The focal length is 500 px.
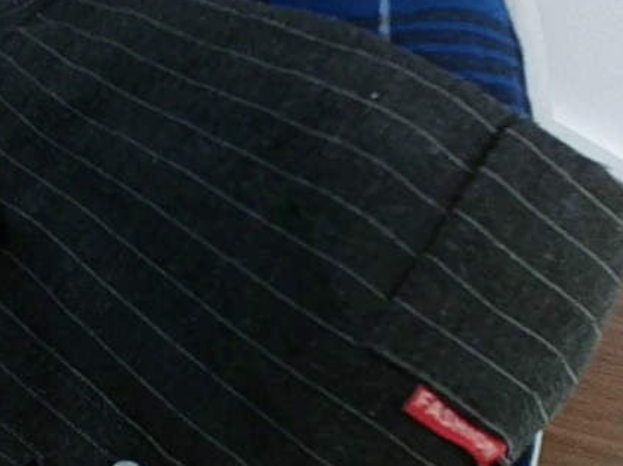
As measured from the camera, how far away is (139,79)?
12.8 centimetres

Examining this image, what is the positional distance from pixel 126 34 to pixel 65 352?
9.2cm

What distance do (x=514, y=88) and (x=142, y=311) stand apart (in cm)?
12.1

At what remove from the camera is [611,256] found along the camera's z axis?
9.9 centimetres

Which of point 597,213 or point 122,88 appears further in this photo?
point 122,88

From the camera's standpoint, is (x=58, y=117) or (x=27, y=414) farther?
(x=58, y=117)

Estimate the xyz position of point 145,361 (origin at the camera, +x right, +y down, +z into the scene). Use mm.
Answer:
(-39, 30, 110)

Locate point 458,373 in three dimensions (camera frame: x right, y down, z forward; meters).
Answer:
(0.030, 0.028, 0.096)

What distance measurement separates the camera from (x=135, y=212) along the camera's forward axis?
0.390ft

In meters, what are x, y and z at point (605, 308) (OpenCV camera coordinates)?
(0.066, 0.016, 0.097)

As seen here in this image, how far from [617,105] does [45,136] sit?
0.348 metres

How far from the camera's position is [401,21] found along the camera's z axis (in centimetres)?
14.3

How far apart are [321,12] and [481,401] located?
0.129 meters

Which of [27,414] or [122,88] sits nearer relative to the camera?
[27,414]

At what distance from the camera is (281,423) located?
0.328ft

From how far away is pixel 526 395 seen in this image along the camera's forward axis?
0.305 ft

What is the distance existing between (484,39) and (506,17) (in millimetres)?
20

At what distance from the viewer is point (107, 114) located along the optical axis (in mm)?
127

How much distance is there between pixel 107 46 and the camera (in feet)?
0.432

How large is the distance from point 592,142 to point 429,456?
331 millimetres

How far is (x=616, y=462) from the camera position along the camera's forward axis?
0.260 meters
